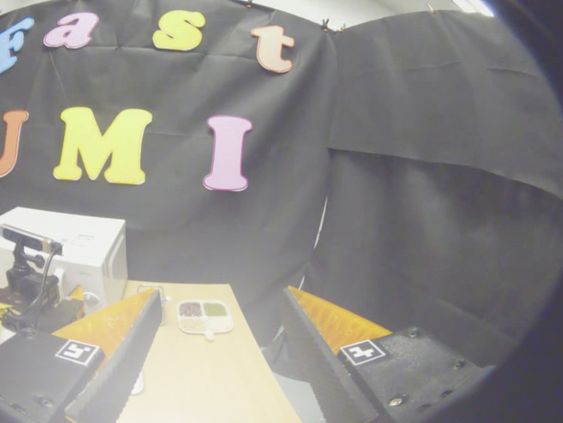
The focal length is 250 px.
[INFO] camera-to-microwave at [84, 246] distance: 424 mm.
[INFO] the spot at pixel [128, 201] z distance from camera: 736 mm.
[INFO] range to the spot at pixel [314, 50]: 855 mm.
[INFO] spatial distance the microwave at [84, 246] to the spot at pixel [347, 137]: 1004 mm.
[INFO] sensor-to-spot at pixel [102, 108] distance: 603 mm.
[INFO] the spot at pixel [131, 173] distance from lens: 717 mm.
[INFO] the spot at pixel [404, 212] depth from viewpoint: 746 mm.
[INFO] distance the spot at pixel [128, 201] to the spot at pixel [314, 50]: 1078 mm.
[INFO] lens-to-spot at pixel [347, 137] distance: 931 mm.
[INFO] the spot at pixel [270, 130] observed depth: 884 mm.
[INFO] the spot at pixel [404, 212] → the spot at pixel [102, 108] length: 1132 mm.
